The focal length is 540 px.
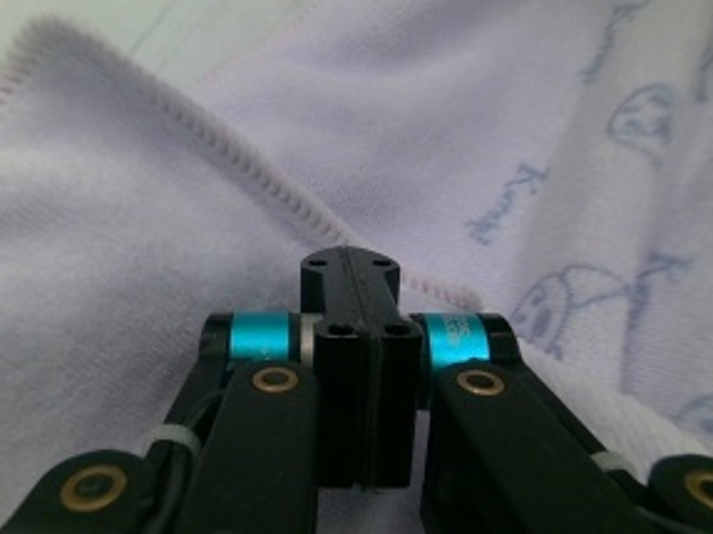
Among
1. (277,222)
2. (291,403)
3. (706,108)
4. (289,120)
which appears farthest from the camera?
(706,108)

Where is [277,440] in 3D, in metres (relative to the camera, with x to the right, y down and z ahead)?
(-0.009, 0.020, 0.060)

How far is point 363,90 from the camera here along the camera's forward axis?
16.6cm

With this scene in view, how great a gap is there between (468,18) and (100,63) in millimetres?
119

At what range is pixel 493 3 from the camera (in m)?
0.193

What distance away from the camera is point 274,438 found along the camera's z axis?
2.39 inches

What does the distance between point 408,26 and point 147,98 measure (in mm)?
87

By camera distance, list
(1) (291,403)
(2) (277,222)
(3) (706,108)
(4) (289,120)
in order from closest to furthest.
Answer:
(1) (291,403) < (2) (277,222) < (4) (289,120) < (3) (706,108)

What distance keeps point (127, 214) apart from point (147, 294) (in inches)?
0.83

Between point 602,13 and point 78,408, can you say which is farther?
point 602,13

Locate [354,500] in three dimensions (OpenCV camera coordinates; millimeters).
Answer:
(-1, 44, 101)

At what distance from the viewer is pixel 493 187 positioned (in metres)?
0.168

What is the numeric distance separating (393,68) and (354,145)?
3.2 cm

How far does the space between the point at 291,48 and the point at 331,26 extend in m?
0.015

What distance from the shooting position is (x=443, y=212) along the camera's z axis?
16.1cm

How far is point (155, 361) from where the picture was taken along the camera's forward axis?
11.6cm

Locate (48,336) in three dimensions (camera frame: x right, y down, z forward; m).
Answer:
(-0.063, 0.014, 0.104)

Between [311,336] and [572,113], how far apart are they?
0.137 m

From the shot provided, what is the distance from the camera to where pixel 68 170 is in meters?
0.124

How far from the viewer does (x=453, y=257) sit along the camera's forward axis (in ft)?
0.499

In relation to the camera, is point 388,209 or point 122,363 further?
point 388,209

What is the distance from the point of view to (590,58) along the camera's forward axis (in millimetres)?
195

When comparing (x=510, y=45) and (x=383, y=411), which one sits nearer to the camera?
(x=383, y=411)
